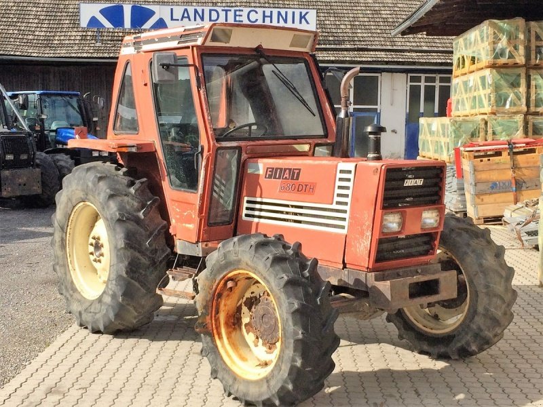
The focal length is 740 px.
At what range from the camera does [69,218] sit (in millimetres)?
6625

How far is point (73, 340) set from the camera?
20.2 feet

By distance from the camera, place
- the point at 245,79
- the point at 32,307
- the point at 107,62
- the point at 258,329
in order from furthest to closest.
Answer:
the point at 107,62
the point at 32,307
the point at 245,79
the point at 258,329

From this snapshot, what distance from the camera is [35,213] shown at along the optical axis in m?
14.5

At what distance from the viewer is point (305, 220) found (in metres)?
5.20

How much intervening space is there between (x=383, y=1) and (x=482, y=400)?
21475mm

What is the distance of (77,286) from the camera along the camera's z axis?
6.58 meters

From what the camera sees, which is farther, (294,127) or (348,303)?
(294,127)

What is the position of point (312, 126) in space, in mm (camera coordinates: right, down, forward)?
(333, -625, 5961)

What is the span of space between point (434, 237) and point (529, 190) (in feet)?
24.3

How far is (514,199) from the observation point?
472 inches

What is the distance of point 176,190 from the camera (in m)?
5.87

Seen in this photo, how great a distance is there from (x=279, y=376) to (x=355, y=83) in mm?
18841

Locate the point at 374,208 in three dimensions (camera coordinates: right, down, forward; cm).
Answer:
(67, 3, 480)

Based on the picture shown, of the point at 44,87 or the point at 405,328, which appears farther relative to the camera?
the point at 44,87

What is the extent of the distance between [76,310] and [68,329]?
0.26 metres

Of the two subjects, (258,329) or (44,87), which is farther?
(44,87)

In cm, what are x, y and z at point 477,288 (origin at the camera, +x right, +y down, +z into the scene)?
(152, 63, 541)

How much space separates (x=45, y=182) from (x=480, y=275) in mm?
11378

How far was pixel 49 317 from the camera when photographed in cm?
698

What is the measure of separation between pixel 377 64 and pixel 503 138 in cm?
967

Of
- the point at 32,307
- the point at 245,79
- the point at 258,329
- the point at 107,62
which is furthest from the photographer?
the point at 107,62

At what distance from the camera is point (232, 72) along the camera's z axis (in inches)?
225
